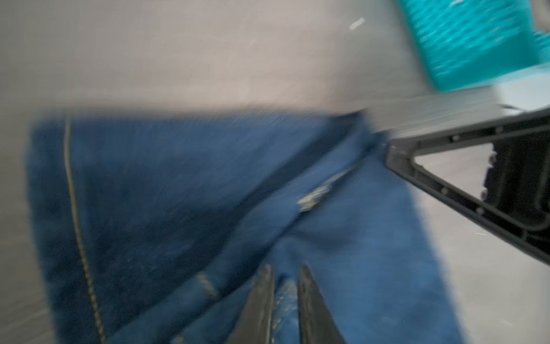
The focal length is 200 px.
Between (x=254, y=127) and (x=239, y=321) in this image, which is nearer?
(x=239, y=321)

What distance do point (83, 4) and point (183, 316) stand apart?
17.2cm

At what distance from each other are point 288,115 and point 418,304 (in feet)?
0.548

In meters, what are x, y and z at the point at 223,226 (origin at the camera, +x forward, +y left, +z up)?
(0.125, 0.031, -0.031)

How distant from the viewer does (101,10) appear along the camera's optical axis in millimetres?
121

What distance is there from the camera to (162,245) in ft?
0.366

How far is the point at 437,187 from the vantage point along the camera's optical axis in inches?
4.13

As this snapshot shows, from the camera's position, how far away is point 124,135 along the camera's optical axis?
112 millimetres

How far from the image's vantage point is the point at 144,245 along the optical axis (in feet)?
0.355

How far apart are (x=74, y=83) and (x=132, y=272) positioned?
97 mm

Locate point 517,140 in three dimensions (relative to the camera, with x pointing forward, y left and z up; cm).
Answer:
(10.4, -13.3, 1.6)

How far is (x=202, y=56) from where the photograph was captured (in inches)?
5.53

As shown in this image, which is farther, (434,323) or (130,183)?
(434,323)

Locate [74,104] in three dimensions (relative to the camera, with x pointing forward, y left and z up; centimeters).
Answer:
(10.7, 10.3, 3.3)

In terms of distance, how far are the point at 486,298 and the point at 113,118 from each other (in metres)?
0.398

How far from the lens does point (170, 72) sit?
130 mm

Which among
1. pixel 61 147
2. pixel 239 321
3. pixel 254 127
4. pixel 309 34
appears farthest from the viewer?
pixel 309 34

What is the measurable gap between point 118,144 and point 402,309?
207 millimetres

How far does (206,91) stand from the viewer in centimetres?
13.7

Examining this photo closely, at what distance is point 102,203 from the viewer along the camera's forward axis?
4.07 inches

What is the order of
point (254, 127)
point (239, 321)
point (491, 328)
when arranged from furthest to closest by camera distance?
1. point (491, 328)
2. point (254, 127)
3. point (239, 321)

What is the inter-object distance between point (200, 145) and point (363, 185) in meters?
0.123
